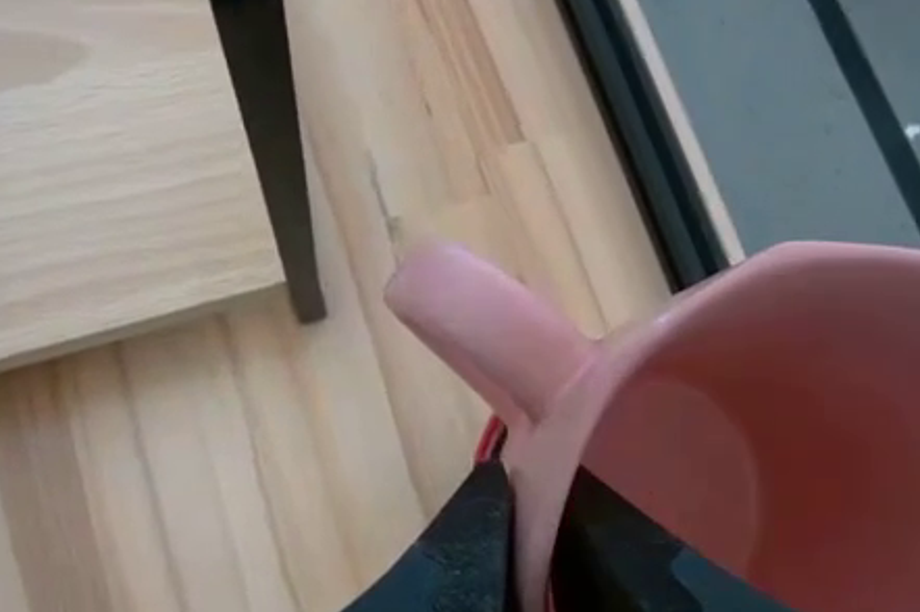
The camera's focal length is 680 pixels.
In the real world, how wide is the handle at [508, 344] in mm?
approx. 16 millimeters
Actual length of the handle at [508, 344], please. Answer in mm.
approx. 31 millimeters
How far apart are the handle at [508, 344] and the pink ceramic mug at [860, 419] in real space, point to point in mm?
approx. 69 millimeters
